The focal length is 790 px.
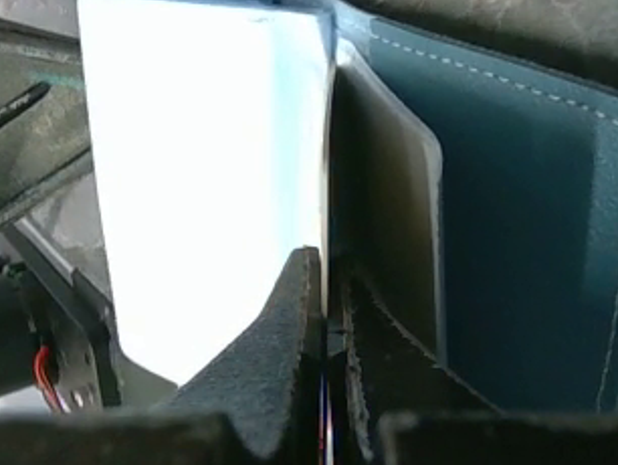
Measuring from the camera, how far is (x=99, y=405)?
1.196ft

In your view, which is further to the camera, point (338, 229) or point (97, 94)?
point (97, 94)

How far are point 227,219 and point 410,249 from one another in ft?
0.205

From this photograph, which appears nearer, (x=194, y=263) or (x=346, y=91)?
(x=346, y=91)

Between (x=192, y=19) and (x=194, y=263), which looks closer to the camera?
(x=192, y=19)

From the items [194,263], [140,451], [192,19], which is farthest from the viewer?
[194,263]

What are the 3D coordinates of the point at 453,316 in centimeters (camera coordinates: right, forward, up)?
(2.6, 14.4, -1.5)

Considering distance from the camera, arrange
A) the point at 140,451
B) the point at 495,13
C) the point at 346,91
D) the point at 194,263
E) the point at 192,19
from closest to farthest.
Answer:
the point at 140,451, the point at 495,13, the point at 346,91, the point at 192,19, the point at 194,263

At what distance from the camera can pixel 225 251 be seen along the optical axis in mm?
189

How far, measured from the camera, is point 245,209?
181 millimetres

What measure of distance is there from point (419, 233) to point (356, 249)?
0.99 inches

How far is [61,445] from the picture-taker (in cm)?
3.5

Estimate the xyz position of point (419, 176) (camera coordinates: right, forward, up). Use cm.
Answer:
(1.8, 12.9, 0.9)

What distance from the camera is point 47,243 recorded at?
1.384ft

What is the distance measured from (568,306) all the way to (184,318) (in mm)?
111

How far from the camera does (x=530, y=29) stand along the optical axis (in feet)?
0.372

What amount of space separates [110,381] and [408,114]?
26.4 centimetres

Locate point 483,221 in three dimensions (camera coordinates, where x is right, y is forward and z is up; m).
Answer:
(0.029, 0.130, 0.002)

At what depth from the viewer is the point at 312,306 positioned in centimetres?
11.4

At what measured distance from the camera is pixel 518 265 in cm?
12.6

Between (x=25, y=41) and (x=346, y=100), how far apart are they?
102 millimetres

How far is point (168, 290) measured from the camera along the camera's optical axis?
0.204 m
